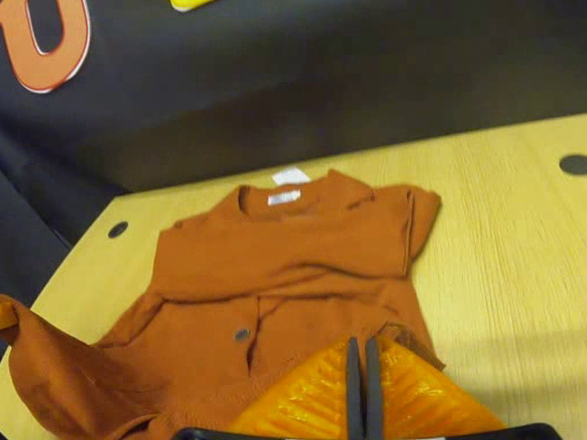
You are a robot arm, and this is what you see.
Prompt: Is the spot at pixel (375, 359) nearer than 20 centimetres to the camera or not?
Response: Yes.

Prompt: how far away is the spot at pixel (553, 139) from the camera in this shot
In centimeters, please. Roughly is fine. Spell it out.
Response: Forty-six centimetres.

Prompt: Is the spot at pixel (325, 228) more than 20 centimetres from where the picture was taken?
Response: Yes.

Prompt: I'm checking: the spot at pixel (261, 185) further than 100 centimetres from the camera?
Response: No.

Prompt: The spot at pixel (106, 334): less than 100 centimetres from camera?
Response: Yes.

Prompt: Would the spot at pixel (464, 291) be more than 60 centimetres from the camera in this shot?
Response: No.

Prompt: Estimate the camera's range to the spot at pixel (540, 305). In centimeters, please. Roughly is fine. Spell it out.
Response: Twenty-eight centimetres.

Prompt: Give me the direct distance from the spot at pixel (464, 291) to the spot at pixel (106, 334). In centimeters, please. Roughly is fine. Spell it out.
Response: Forty-nine centimetres.

